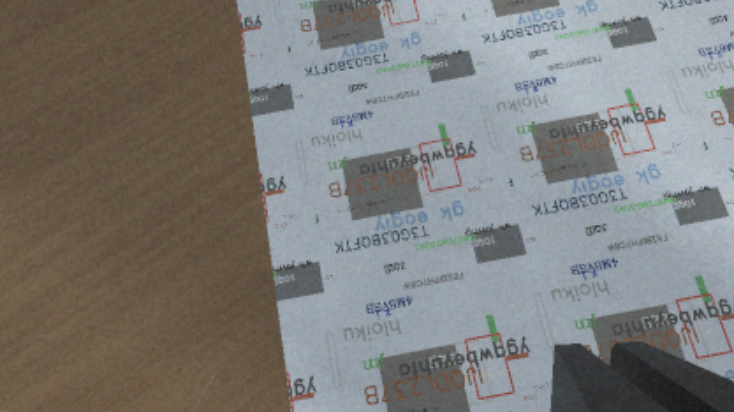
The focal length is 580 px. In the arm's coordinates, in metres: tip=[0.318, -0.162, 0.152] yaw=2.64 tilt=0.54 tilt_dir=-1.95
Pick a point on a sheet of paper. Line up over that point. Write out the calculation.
Sheet of paper: at (516, 162)
Where the gripper would land: (495, 380)
Error right in the image ≈ 0.016 m
Error up in the image ≈ 0.073 m
Image right, in the arm's axes = (cos(yaw), sin(yaw)) = (cos(2.64), sin(2.64)) = (-0.877, 0.481)
Image up, in the arm's axes = (-sin(yaw), cos(yaw)) = (-0.481, -0.877)
Move = error right × image right + error up × image up = 0.016 × (-0.877, 0.481) + 0.073 × (-0.481, -0.877) = (-0.049, -0.056) m
Target = tip + move = (0.318, -0.162) + (-0.049, -0.056) = (0.269, -0.218) m
Length of the move = √((-0.049)² + (-0.056)²) = 0.074 m
Lined up before the move (within 0.02 m)? 0.074 ≥ 0.02, so no
